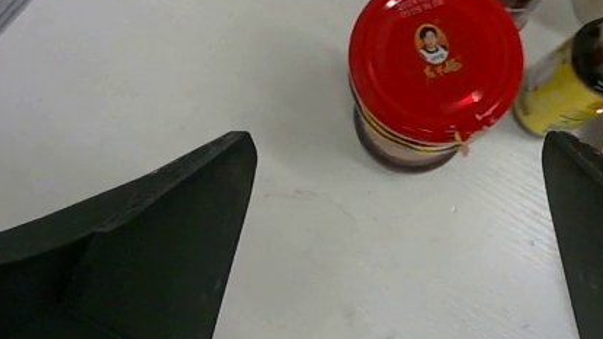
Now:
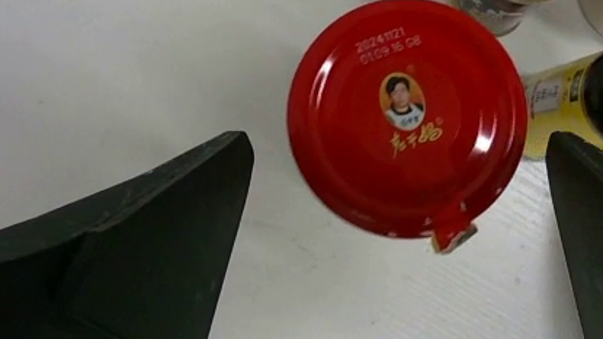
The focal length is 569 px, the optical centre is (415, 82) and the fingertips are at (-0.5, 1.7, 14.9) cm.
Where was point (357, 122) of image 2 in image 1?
[399, 59]
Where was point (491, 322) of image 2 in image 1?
[511, 277]
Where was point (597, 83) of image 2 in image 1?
[582, 48]
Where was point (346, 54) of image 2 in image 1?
[390, 12]
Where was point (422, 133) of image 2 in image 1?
[446, 65]
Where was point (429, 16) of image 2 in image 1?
out of view
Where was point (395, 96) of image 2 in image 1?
[427, 40]
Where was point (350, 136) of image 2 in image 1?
[395, 68]
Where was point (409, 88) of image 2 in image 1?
[436, 34]
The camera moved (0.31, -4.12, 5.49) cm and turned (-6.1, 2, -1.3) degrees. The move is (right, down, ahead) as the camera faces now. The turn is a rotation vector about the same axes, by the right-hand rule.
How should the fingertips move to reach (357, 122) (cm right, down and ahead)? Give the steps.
Match in image 1: (399, 59)
Lens distortion: small
With the camera's turn undone = (399, 59) rotated by (6.1, -2, 1.3) degrees = (380, -3)
Shift in y = -3 − 122 = -125 px
Pixels from centre = -3 − 82 = -85 px
Depth = (focal length × move down − pixels from centre × move ahead) / shift = (569 × (-4.12) − (-85) × 5.49) / (-125) = (-2344.28 − (-466.65)) / (-125) = -1877.63 / (-125) = 15.0 cm
Right of the camera = (x − centre x) × depth / focal length = (357 − 415) × 15.0 / 569 = -1.5 cm
Down from the camera = (y − centre y) × depth / focal length = (122 − 82) × 15.0 / 569 = 1.1 cm
From the fingertips = (right, down, depth) − fingertips = (-1.5, 1.1, 15.0) − (-0.5, 1.7, 14.9) = (-1.0, -0.6, 0.1) cm
Would the fingertips close on that exact spot? yes
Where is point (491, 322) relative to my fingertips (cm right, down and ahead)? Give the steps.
Match in image 1: (511, 277)
Lens distortion: small
With the camera's turn undone = (511, 277) rotated by (6.1, -2, 1.3) degrees = (485, 212)
Shift in y = 212 − 322 = -110 px
Pixels from centre = 212 − 82 = 130 px
Depth = (focal length × move down − pixels from centre × move ahead) / shift = (569 × (-4.12) − 130 × 5.49) / (-110) = (-2344.28 − 713.7) / (-110) = -3057.98 / (-110) = 27.8 cm
Right of the camera ≈ 3.8 cm
Down from the camera ≈ 11.8 cm
From the fingertips = (right, down, depth) − fingertips = (3.8, 11.8, 27.8) − (-0.5, 1.7, 14.9) = (4.3, 10.1, 12.9) cm
Would the fingertips close on that exact spot? no
